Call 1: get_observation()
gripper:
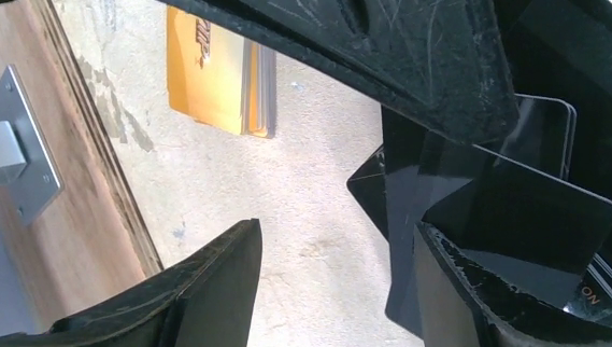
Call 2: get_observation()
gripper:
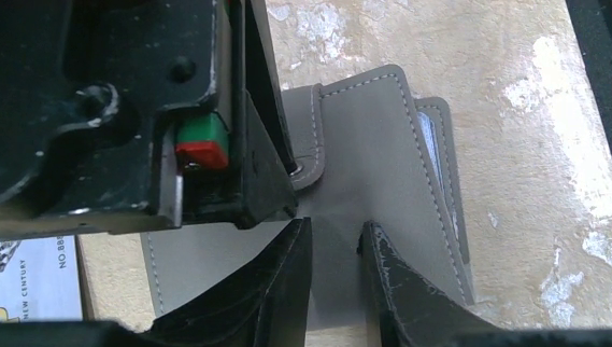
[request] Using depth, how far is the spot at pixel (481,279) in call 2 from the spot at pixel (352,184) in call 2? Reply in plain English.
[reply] Somewhere around 0.054 m.
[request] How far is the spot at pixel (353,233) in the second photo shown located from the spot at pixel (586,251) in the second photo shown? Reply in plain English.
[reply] Roughly 0.077 m in a straight line.
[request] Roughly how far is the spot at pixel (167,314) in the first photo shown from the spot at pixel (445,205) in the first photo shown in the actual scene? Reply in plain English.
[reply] That's roughly 0.092 m.
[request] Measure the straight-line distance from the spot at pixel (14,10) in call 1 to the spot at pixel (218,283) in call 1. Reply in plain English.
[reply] Estimated: 0.328 m.
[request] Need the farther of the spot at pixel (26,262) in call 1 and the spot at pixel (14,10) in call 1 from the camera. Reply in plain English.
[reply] The spot at pixel (26,262) in call 1 is the more distant one.
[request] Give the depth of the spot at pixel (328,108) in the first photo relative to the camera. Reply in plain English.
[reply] About 0.191 m from the camera.
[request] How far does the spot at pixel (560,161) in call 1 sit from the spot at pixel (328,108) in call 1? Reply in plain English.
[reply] They're about 0.094 m apart.
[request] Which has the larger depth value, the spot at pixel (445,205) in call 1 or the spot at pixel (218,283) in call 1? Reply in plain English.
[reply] The spot at pixel (445,205) in call 1.
